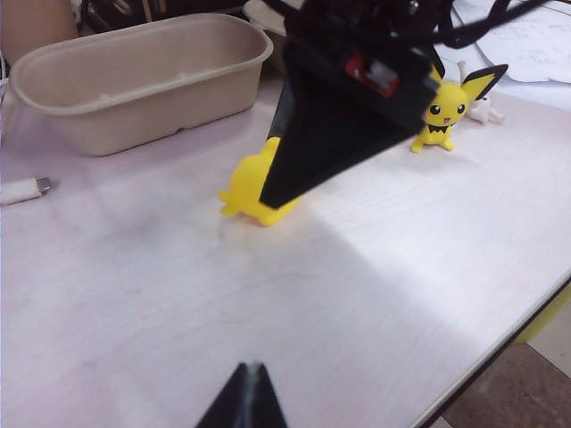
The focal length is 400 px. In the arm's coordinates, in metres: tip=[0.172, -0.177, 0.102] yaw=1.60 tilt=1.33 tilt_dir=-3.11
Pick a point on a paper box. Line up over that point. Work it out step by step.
Paper box: at (135, 80)
Where the gripper would land: below the picture
Offset right in the picture ≈ -0.130 m
Offset up in the picture ≈ 0.291 m
Picture right, in the arm's axes = (cos(yaw), sin(yaw)) = (cos(1.60), sin(1.60)) = (-0.029, 1.000)
Picture up, in the arm's axes = (-sin(yaw), cos(yaw)) = (-1.000, -0.029)
Move = offset right × picture right + offset up × picture up = -0.130 × (-0.029, 1.000) + 0.291 × (-1.000, -0.029) = (-0.287, -0.138) m
New position = tip + move = (0.172, -0.177) + (-0.287, -0.138) = (-0.115, -0.315) m
Length of the move = √((-0.287)² + (-0.138)²) = 0.318 m
Lined up before the move (within 0.02 m)? 0.318 ≥ 0.02, so no
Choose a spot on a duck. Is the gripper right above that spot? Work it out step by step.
Duck: at (246, 186)
Where the gripper would land: below the picture
Offset right in the picture ≈ -0.019 m
Offset up in the picture ≈ 0.136 m
Picture right, in the arm's axes = (cos(yaw), sin(yaw)) = (cos(1.60), sin(1.60)) = (-0.029, 1.000)
Picture up, in the arm's axes = (-sin(yaw), cos(yaw)) = (-1.000, -0.029)
Move = offset right × picture right + offset up × picture up = -0.019 × (-0.029, 1.000) + 0.136 × (-1.000, -0.029) = (-0.135, -0.023) m
New position = tip + move = (0.172, -0.177) + (-0.135, -0.023) = (0.037, -0.200) m
Length of the move = √((-0.135)² + (-0.023)²) = 0.137 m
Lined up (within 0.02 m)? 0.137 ≥ 0.02, so no
